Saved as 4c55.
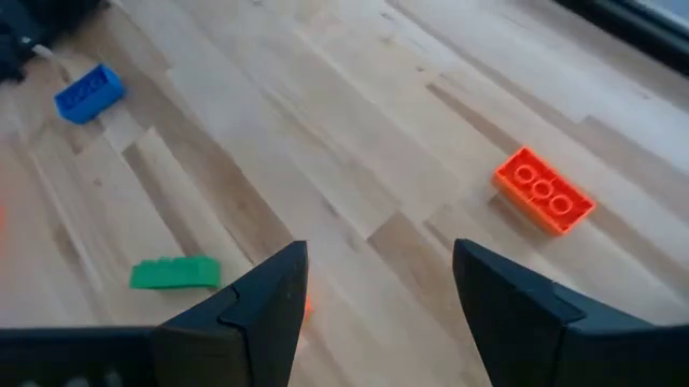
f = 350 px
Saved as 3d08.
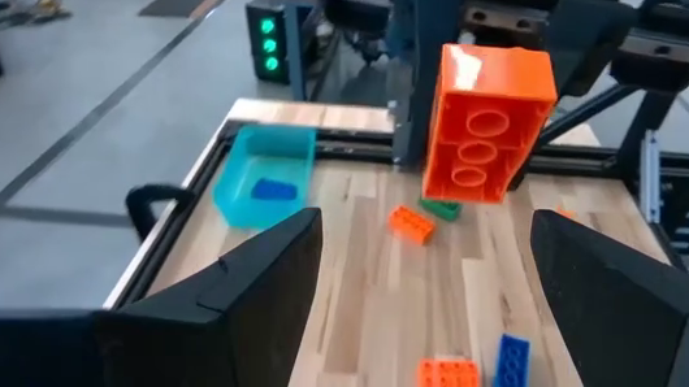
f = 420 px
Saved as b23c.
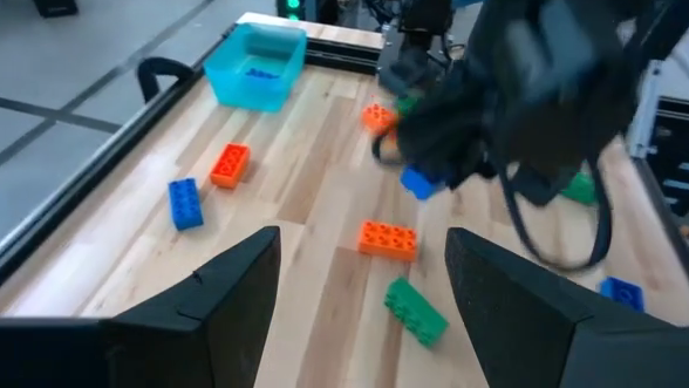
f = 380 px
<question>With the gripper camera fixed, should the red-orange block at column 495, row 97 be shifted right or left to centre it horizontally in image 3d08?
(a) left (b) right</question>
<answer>(a)</answer>
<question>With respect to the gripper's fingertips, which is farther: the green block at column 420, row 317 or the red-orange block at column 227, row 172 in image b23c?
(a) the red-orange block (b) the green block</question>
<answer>(a)</answer>
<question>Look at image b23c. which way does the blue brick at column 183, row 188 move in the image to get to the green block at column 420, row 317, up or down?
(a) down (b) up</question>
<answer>(a)</answer>
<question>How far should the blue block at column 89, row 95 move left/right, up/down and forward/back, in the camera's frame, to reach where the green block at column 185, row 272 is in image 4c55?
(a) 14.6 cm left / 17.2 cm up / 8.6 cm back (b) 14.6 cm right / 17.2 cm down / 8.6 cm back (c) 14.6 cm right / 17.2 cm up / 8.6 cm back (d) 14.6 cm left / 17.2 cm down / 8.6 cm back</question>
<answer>(b)</answer>
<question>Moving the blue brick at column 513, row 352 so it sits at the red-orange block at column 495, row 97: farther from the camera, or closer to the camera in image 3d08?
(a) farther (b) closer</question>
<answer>(b)</answer>
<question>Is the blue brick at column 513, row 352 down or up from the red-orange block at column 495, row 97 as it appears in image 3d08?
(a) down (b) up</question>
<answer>(a)</answer>
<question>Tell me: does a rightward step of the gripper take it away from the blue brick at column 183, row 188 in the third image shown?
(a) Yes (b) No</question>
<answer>(a)</answer>
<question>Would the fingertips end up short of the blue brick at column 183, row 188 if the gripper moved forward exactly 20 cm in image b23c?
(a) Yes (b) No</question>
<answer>(a)</answer>
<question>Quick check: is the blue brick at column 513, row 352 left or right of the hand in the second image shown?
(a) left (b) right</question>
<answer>(b)</answer>
